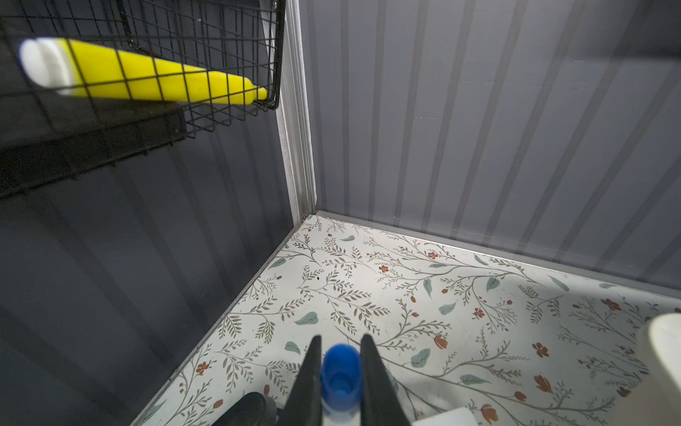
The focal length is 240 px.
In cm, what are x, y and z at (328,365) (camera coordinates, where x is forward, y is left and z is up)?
(7.6, 0.4, -4.5)

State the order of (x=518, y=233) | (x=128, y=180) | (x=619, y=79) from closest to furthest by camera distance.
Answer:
(x=128, y=180)
(x=619, y=79)
(x=518, y=233)

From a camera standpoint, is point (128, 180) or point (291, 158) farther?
point (291, 158)

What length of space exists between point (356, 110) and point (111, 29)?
1.028 feet

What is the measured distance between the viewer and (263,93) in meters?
0.172

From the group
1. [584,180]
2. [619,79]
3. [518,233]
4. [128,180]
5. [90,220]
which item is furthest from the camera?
[518,233]

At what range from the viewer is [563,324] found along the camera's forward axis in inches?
12.27

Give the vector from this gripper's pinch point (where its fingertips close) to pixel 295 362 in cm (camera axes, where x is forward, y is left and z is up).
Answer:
(19.0, 5.4, -11.5)

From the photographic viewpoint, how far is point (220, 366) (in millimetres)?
282

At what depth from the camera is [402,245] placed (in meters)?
0.435

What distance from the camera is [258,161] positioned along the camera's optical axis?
410 mm

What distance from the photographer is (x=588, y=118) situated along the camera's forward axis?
0.310m

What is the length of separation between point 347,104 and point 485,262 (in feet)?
1.127

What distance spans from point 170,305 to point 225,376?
4.32 inches

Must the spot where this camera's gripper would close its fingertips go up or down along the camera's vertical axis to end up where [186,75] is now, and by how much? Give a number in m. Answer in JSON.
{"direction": "up", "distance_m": 0.111}

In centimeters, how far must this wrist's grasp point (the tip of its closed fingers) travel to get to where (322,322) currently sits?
24.6

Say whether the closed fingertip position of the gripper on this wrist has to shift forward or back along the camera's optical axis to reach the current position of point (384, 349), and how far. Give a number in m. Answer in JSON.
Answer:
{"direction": "forward", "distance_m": 0.199}

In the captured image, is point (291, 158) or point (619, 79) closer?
point (619, 79)

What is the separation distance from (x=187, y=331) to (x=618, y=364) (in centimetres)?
53.4

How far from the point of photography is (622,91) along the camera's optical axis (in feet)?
0.941

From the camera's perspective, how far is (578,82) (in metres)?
0.298

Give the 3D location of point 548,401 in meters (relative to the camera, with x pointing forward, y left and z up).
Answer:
(0.247, -0.216, -0.183)

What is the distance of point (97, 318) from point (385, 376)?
0.995 feet

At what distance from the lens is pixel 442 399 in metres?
0.251

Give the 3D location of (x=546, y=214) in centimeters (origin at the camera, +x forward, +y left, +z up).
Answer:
(39.0, -33.6, -0.3)

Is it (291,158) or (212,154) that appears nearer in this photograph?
(212,154)

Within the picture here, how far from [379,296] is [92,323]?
321 mm
